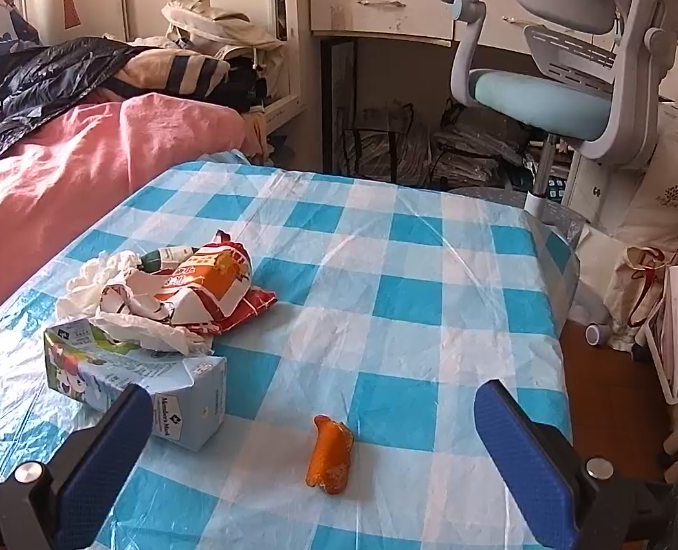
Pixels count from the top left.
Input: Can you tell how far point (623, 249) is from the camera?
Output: Maybe 715 mm.
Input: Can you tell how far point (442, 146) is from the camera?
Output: Maybe 1324 mm.
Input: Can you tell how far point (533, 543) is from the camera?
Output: Maybe 157 mm.
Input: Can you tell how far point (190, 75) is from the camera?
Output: Maybe 696 mm.
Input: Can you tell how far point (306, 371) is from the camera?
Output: Maybe 265 mm.
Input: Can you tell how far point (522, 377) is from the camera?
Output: Maybe 254 mm.
